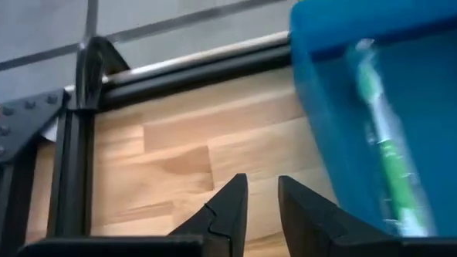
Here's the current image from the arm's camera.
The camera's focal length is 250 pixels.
Q: lateral offset of the black frame rail at pixel (184, 74) from the end effector's fingertips. No need to be exact. Don't use digits.
six centimetres left

After a 20 centimetres push forward along its pointing axis, is the end effector still shy of the black frame rail at pixel (184, 74)? Yes or no?
no

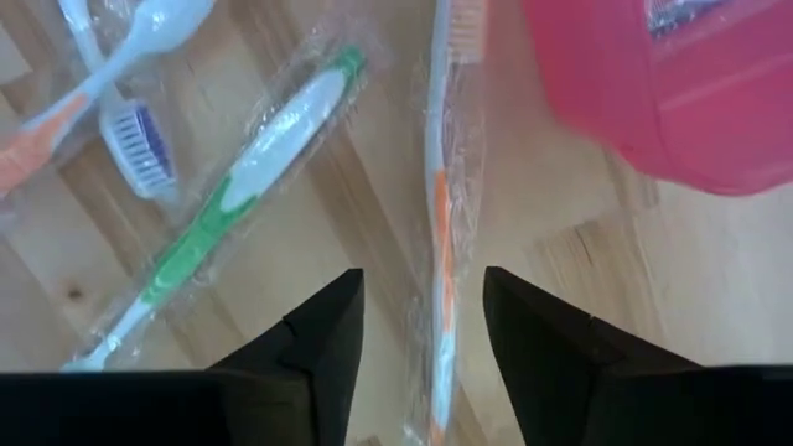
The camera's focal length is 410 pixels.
Q: lateral offset of the pink bin at pixel (675, 93) from the end effector's fingertips. No need to be exact. Don't use digits.
nine centimetres right

After a 10 centimetres push forward along its pointing axis, is the end effector still shy of the orange toothbrush at pixel (439, 211)? Yes or no?
no

